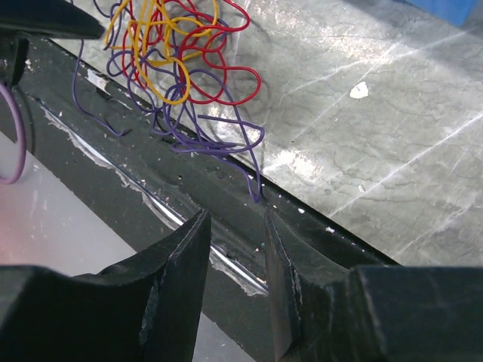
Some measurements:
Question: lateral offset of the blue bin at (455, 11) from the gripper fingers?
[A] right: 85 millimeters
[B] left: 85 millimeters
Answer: [A] right: 85 millimeters

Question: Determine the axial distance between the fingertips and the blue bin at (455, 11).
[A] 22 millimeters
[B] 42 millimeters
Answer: [B] 42 millimeters

